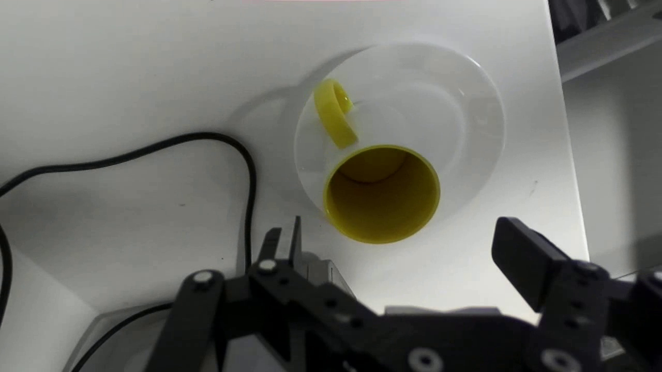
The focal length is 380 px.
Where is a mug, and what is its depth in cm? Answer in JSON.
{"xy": [378, 180], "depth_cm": 34.8}
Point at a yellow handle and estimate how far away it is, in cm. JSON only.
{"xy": [332, 99], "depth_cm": 25.1}
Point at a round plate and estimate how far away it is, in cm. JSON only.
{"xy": [419, 78], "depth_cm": 30.4}
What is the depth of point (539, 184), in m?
0.37
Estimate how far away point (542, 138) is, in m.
0.35
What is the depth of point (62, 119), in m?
0.33
